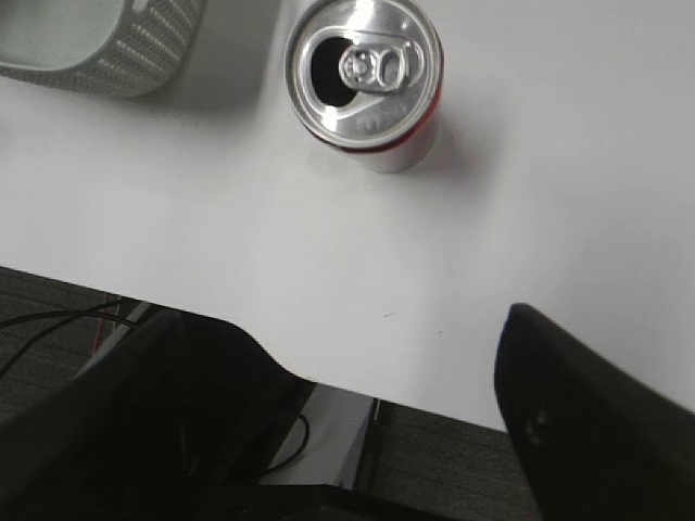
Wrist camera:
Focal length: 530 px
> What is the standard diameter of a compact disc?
12 centimetres
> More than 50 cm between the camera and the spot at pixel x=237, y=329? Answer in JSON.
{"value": false}
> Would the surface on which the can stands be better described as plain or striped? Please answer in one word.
Plain
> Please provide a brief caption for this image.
Opened can on a white table
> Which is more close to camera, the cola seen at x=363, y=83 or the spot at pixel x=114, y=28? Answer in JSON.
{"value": "cola seen at x=363, y=83"}
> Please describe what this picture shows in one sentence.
An opened drink can stands on a white table near a grey basket, with dark gripper fingers in the foreground.
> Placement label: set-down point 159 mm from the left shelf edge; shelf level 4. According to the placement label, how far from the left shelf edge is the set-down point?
The set-down point is 159 mm from the left shelf edge.
